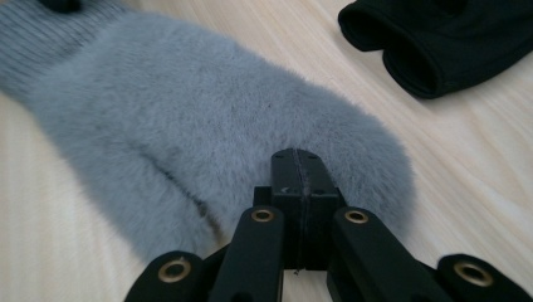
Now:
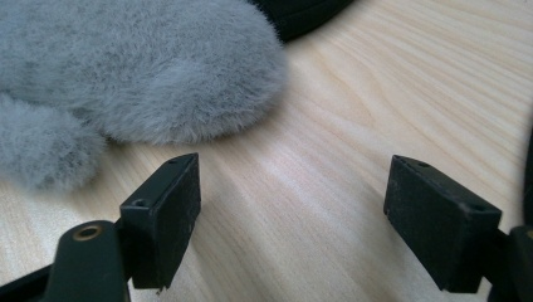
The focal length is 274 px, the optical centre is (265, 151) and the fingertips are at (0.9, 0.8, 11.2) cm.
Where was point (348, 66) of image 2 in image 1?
[503, 133]
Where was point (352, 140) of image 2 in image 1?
[502, 216]
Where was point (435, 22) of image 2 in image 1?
out of view
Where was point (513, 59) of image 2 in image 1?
out of view
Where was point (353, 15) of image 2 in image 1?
[513, 75]
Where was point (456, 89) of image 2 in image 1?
out of view
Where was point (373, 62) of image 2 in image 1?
[532, 134]
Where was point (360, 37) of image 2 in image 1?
[518, 101]
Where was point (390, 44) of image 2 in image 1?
out of view
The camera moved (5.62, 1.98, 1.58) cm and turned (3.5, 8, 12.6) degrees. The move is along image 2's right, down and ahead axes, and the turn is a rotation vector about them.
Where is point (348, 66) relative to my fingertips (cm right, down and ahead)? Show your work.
Match in image 1: (503, 133)
Lens distortion: small
Corrected for the turn = (503, 133) rotated by (-3.5, -8, -12.6) degrees = (435, 108)
Disparity in x = 435 - 348 = 87 px
Pixels from centre = 435 - 265 = 170 px
Depth = (focal length · move right - pixels from centre · move ahead) / disparity = (274 · 5.62 - 170 · 1.58) / 87 = (1539.88 - 268.6) / 87 = 1271.28 / 87 = 14.6 cm
Right of the camera = (x - centre x) · depth / focal length = (348 - 265) · 14.6 / 274 = 4.4 cm
Down from the camera = (y - centre y) · depth / focal length = (66 - 151) · 14.6 / 274 = -4.5 cm
From the fingertips = (right, down, depth) - fingertips = (4.4, -4.5, 14.6) - (0.9, 0.8, 11.2) = (3.5, -5.3, 3.4) cm
Would the fingertips close on that exact spot? no
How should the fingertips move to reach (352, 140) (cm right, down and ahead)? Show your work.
Match in image 1: (502, 216)
Lens distortion: small
Corrected for the turn = (502, 216) rotated by (-3.5, -8, -12.6) degrees = (453, 181)
Disparity in x = 453 - 352 = 101 px
Pixels from centre = 453 - 265 = 188 px
Depth = (focal length · move right - pixels from centre · move ahead) / disparity = (274 · 5.62 - 188 · 1.58) / 101 = (1539.88 - 297.04) / 101 = 1242.84 / 101 = 12.3 cm
Right of the camera = (x - centre x) · depth / focal length = (352 - 265) · 12.3 / 274 = 3.9 cm
Down from the camera = (y - centre y) · depth / focal length = (140 - 151) · 12.3 / 274 = -0.5 cm
From the fingertips = (right, down, depth) - fingertips = (3.9, -0.5, 12.3) - (0.9, 0.8, 11.2) = (3.0, -1.3, 1.1) cm
Would the fingertips close on that exact spot? maybe
